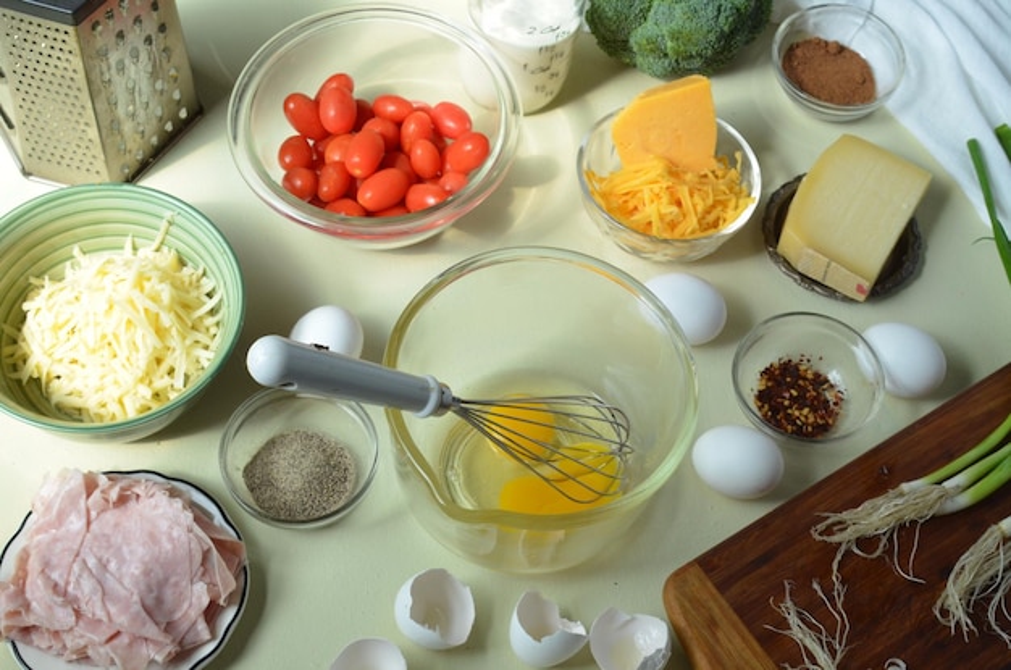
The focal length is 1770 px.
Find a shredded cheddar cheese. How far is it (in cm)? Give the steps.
Pixel: (672, 197)
Opposite edges: (591, 192), (751, 201)
Apparent size = sqrt((751 - 591)**2 + (201 - 192)**2) = 160 px
Real size ~ 10.6 cm
Depth = focal length * real size / apparent size = 1770 * 10.6 / 160 = 117.3 cm
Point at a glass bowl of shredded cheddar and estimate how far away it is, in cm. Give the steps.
Pixel: (667, 196)
Opposite edges: (580, 189), (756, 202)
Apparent size = sqrt((756 - 580)**2 + (202 - 189)**2) = 176 px
Real size ~ 11.7 cm
Depth = focal length * real size / apparent size = 1770 * 11.7 / 176 = 117.7 cm
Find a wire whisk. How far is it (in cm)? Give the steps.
Pixel: (507, 423)
Opposite edges: (249, 349), (627, 459)
Apparent size = sqrt((627 - 249)**2 + (459 - 349)**2) = 394 px
Real size ~ 23.6 cm
Depth = focal length * real size / apparent size = 1770 * 23.6 / 394 = 106.0 cm
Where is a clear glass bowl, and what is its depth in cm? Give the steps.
Pixel: (536, 357)
Opposite edges: (472, 557), (591, 260)
Apparent size = sqrt((591 - 472)**2 + (557 - 260)**2) = 320 px
Real size ~ 19.7 cm
Depth = focal length * real size / apparent size = 1770 * 19.7 / 320 = 109.0 cm
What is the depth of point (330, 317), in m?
1.103
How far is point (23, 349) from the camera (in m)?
1.090
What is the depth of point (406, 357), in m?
1.057
